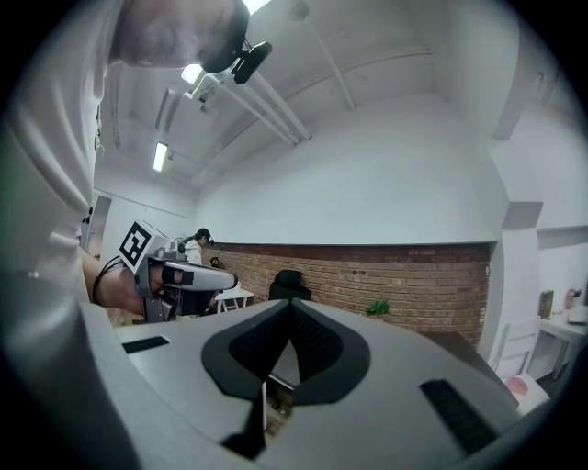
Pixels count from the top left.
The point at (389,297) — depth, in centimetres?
89.5
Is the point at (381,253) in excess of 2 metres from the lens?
No
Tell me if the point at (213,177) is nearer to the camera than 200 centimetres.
No
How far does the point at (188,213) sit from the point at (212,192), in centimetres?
129.7
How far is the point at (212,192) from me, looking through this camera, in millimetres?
3178
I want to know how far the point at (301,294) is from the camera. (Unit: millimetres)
1222
